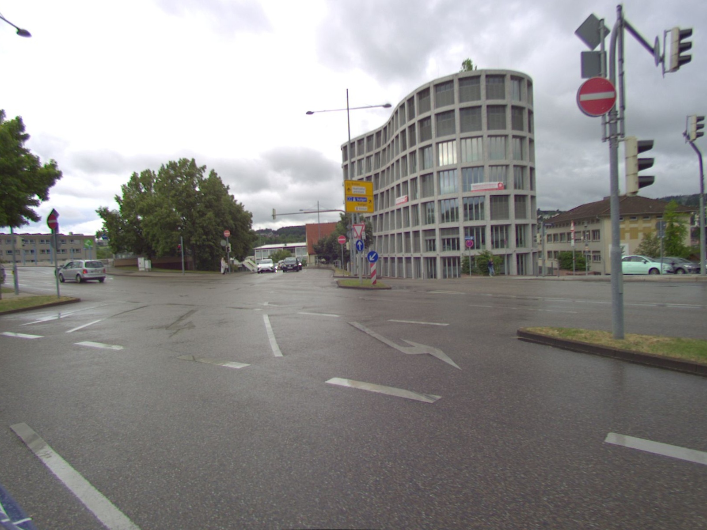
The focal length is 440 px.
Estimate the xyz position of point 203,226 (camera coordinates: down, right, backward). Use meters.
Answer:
(-3.83, -15.40, -44.71)

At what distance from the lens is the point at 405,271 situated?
65.9 metres

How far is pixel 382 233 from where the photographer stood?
73.9 m

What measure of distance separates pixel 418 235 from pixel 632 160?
55497 mm

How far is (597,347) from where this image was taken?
22.3ft

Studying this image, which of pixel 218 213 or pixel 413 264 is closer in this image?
pixel 218 213

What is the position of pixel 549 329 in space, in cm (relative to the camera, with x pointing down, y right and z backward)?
(115, 359, -825)

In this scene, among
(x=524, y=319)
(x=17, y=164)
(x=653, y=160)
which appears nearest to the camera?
(x=653, y=160)

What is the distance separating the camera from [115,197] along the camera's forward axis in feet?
164

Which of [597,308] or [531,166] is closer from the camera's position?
[597,308]

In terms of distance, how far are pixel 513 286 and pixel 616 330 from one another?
43.8ft

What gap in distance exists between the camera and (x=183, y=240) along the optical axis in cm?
4495

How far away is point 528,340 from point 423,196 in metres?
53.6

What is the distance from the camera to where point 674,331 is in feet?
27.7

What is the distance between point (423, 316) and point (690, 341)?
552 cm

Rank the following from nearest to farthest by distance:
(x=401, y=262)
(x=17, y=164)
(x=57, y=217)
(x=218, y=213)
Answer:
(x=17, y=164)
(x=57, y=217)
(x=218, y=213)
(x=401, y=262)

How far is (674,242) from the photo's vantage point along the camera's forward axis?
5693 cm

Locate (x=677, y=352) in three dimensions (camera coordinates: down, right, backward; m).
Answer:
(1.15, 4.37, -6.15)

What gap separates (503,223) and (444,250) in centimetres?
793

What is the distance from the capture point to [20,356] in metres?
7.33

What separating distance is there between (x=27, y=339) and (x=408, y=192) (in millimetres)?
57153

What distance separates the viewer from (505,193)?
55363mm

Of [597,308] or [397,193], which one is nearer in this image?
[597,308]
